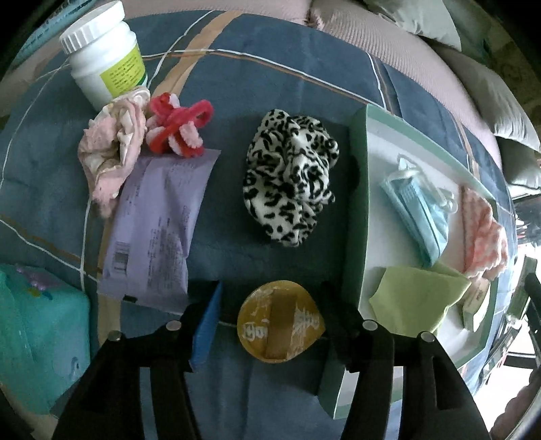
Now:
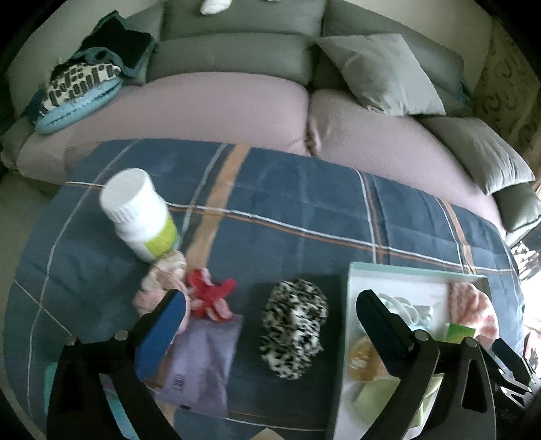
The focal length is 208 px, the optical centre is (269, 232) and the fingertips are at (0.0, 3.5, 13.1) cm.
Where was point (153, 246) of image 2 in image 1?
[111, 79]
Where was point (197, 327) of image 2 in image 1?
[153, 167]
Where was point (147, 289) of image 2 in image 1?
[94, 123]
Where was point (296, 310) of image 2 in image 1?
[298, 137]
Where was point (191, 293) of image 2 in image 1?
[151, 123]
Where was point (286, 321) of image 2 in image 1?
[283, 151]
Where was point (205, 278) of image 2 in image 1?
[172, 101]
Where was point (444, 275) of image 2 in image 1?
[459, 169]
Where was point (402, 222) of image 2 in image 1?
[415, 107]
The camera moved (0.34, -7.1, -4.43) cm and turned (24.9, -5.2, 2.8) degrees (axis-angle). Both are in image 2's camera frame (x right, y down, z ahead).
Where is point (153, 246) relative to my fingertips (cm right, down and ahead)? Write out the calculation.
Same point in image 1: (111, 79)
Lens distortion: too large to triangulate
Depth by eye ≈ 17.9 cm
Right of the camera ≈ -11.3 cm
Down from the camera ≈ 1.3 cm
Offset = (right, down, depth) - fingertips = (-11.3, 1.3, 17.9) - (0.0, 3.5, 13.1) = (-11.3, -2.2, 4.8) cm
Between the fingers? no
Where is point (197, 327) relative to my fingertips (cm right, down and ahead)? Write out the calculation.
Same point in image 1: (153, 167)
Lens distortion: too large to triangulate
Depth by eye ≈ 16.5 cm
Right of the camera ≈ -6.4 cm
Down from the camera ≈ 8.5 cm
Offset = (right, down, depth) - fingertips = (-6.4, 8.5, 16.5) - (0.0, 3.5, 13.1) = (-6.4, 5.0, 3.4) cm
Between the fingers? no
